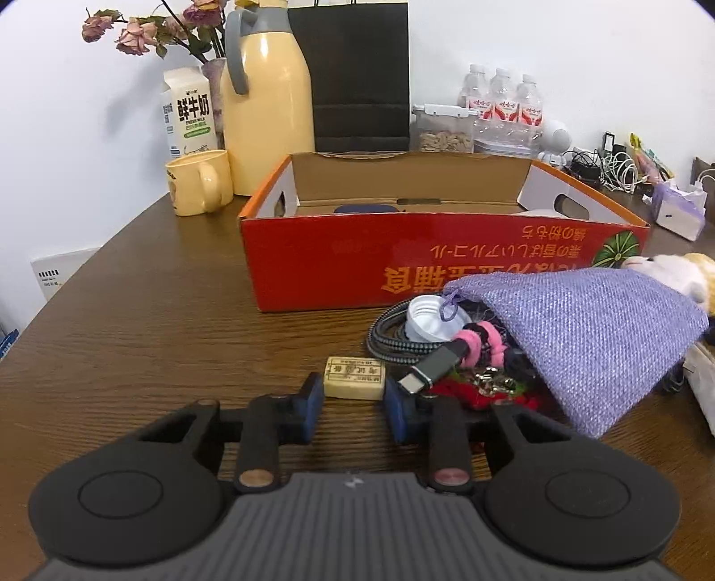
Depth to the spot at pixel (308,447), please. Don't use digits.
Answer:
six inches
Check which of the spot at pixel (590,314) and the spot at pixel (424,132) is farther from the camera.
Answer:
the spot at pixel (424,132)
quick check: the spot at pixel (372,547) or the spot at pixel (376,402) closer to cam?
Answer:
the spot at pixel (372,547)
